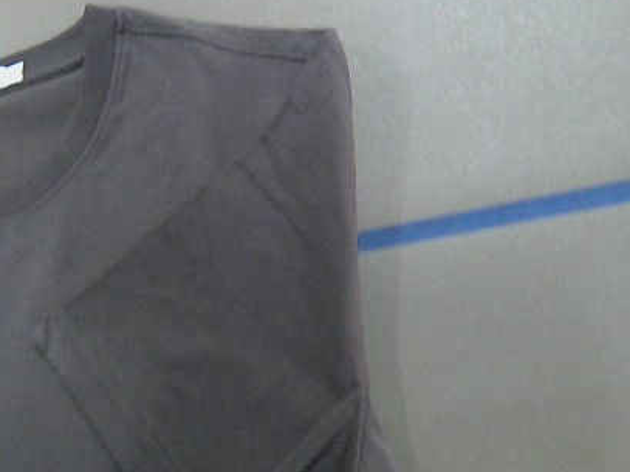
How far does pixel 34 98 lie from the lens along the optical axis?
1.284 ft

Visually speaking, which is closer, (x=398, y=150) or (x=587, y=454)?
(x=587, y=454)

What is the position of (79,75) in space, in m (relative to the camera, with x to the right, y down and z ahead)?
(-0.129, -0.089, 0.390)

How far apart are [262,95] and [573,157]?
0.494 feet

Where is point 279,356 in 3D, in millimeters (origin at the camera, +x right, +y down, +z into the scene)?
(-16, 56, 329)

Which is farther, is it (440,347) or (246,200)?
(246,200)

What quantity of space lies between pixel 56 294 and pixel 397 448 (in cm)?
18.5

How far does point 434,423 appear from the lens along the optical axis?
1.031 feet

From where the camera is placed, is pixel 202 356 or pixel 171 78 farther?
pixel 171 78

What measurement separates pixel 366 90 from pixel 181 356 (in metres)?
0.159

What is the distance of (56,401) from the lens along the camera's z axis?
34.3cm

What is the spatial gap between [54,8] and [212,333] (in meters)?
0.214

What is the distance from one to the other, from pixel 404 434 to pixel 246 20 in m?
0.224

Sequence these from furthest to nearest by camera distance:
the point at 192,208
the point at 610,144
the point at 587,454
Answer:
the point at 192,208 > the point at 610,144 > the point at 587,454

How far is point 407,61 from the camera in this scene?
1.182 ft

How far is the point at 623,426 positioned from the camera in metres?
0.302

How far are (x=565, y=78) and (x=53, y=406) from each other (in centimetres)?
29.0

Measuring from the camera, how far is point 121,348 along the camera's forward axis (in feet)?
1.128

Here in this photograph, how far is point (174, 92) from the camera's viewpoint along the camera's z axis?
0.376m

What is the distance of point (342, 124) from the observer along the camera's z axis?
0.350 m

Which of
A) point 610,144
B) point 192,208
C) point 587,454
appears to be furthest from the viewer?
point 192,208

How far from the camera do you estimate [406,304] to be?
0.330 meters

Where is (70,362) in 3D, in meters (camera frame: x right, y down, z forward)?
(-0.122, 0.063, 0.347)
